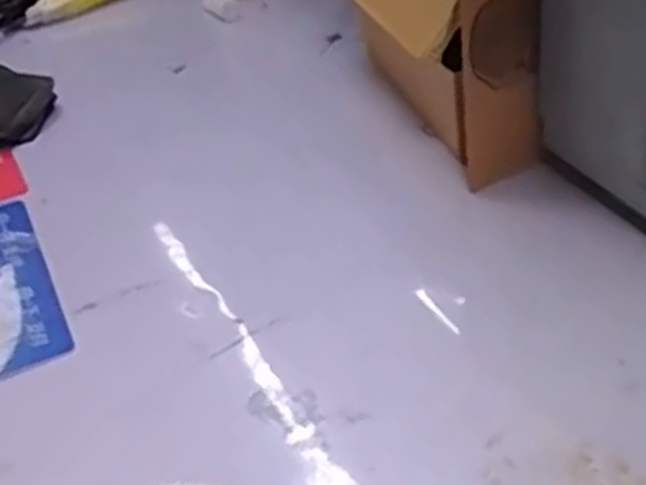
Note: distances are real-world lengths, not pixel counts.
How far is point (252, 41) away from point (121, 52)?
0.114m

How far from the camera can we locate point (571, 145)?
563mm

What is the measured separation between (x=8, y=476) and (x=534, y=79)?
37.3 centimetres

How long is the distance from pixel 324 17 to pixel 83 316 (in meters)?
0.374

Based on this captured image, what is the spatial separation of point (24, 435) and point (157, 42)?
0.431 m

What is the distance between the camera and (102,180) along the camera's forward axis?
2.136ft

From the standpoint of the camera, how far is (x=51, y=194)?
2.144 feet

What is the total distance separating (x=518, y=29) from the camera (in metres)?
0.541

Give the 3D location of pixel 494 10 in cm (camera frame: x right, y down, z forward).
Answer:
(10.1, -13.6, 52.9)

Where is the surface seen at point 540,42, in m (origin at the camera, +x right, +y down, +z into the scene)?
(0.134, -0.123, 0.552)

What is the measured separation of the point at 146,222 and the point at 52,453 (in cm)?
16.9

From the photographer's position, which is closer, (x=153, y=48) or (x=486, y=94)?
(x=486, y=94)

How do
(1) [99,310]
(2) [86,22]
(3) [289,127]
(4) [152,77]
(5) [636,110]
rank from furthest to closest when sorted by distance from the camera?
(2) [86,22], (4) [152,77], (3) [289,127], (1) [99,310], (5) [636,110]

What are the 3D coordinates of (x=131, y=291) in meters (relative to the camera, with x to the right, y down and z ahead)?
(-0.115, 0.029, 0.566)

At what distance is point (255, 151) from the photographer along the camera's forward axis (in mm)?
660

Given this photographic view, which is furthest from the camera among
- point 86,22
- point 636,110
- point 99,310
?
point 86,22

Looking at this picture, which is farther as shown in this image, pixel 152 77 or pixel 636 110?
pixel 152 77

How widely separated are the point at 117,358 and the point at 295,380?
10.1 cm

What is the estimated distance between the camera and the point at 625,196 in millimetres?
531

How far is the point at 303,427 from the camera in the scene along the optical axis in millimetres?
473

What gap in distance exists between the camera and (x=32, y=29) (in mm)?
871

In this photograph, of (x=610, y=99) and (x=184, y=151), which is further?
(x=184, y=151)

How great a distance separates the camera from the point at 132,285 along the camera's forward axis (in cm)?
56.9
